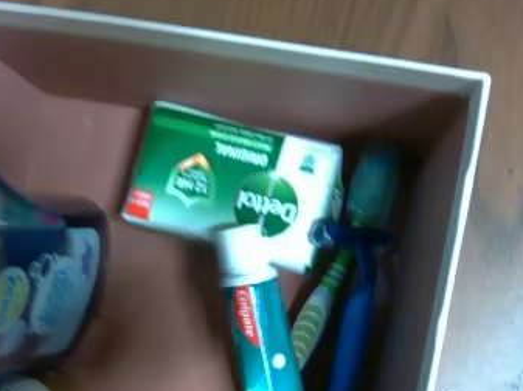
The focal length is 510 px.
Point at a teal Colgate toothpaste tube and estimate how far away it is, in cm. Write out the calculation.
Location: (259, 326)
Opposite edges: (244, 388), (300, 376)
Span in pixels = sqrt((300 - 244)^2 + (388 - 376)^2) = 57 px
Real span ≈ 2.3 cm
Depth = focal length * real span / span in pixels = 510 * 2.3 / 57 = 20.6 cm
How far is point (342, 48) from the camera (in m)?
0.24
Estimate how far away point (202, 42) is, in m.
0.16
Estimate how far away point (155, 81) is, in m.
0.20
